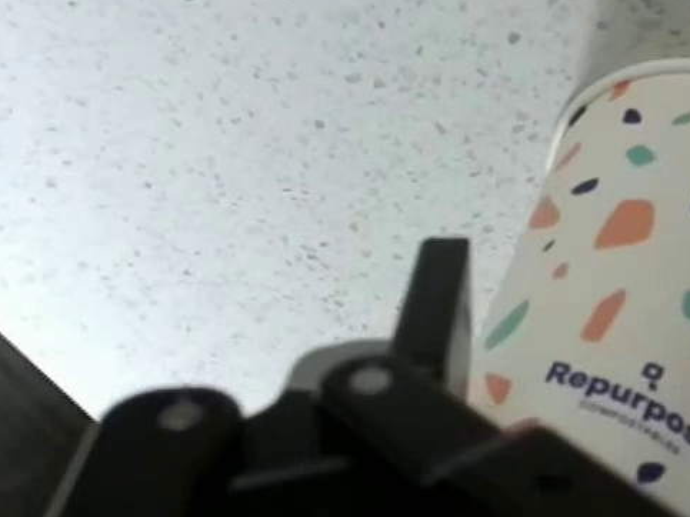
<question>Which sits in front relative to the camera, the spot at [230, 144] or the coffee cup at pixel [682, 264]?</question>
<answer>the coffee cup at pixel [682, 264]</answer>
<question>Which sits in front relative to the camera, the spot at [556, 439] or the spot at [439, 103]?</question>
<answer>the spot at [556, 439]</answer>
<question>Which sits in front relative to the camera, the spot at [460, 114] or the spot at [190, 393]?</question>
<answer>the spot at [190, 393]</answer>
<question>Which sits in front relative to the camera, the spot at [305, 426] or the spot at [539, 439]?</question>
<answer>the spot at [539, 439]</answer>
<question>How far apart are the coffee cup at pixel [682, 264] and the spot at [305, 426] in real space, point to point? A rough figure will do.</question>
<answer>10 cm</answer>
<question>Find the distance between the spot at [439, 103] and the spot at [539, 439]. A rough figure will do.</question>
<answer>20 cm</answer>
